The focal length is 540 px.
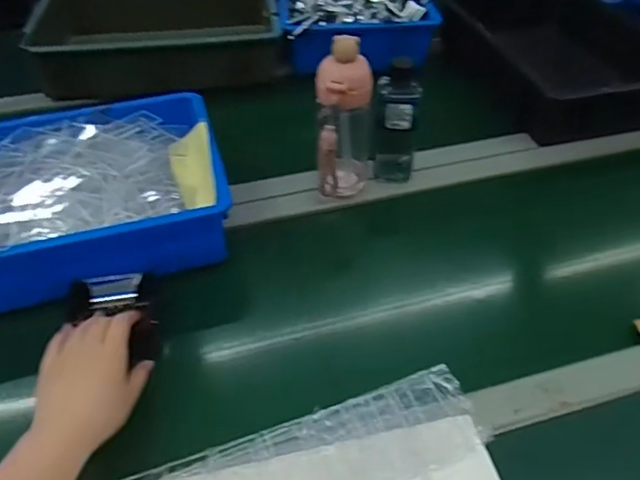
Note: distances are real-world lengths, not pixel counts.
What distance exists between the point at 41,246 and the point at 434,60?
91.3 centimetres

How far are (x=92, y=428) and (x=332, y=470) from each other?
197mm

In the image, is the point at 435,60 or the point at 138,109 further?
the point at 435,60

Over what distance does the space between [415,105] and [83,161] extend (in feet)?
1.351

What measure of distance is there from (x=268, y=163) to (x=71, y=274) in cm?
53.3

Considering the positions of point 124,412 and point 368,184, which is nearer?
point 124,412

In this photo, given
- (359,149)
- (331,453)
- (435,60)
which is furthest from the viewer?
(435,60)

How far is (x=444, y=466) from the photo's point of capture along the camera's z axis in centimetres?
45.5

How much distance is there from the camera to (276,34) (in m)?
0.943

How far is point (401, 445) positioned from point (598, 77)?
0.686m

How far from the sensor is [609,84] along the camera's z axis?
0.832 meters

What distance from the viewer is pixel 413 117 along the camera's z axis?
687mm

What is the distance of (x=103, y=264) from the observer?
1.881 feet

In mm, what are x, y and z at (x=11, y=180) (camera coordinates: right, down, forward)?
(-364, -70, 639)

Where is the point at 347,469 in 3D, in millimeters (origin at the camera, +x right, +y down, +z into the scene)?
(24, 194, 451)

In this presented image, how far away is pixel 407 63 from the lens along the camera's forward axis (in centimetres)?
65.9

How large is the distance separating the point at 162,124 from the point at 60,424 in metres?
0.435

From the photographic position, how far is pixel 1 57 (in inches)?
43.87

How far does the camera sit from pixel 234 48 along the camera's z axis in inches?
37.40

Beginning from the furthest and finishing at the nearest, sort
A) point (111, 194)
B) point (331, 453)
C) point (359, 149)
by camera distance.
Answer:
point (359, 149), point (111, 194), point (331, 453)

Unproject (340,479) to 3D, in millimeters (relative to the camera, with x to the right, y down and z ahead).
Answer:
(17, 200, 446)

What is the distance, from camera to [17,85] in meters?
1.135
